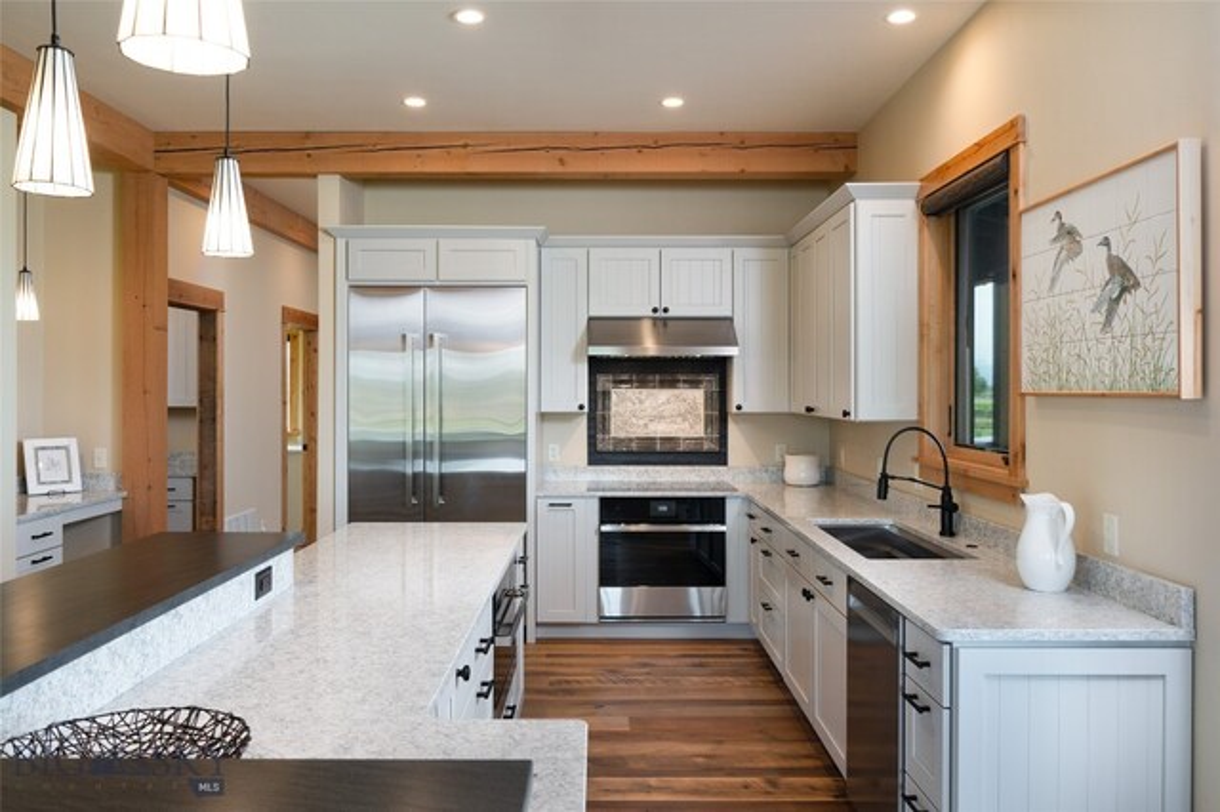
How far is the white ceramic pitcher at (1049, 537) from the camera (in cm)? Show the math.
Endpoints: (1045, 492), (1045, 593)
True span ≈ 29.0 cm
Apparent span = 593 - 492 = 101 px
Focal length ≈ 780 px
Depth = focal length * true span / apparent span = 780 * 29.0 / 101 = 224.0 cm
